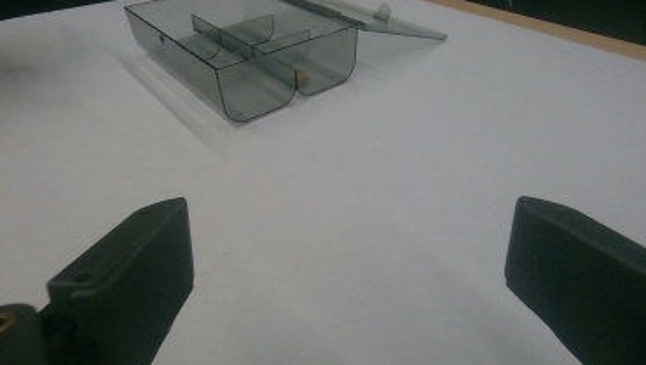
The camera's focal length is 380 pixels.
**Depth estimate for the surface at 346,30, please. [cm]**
About 29.0 centimetres

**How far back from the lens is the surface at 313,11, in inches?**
About 13.0 inches

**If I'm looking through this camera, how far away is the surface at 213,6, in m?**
About 0.392 metres

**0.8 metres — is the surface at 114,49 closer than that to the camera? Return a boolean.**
True

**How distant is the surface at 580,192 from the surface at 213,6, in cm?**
About 36.4 centimetres

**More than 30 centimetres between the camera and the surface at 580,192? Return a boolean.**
False

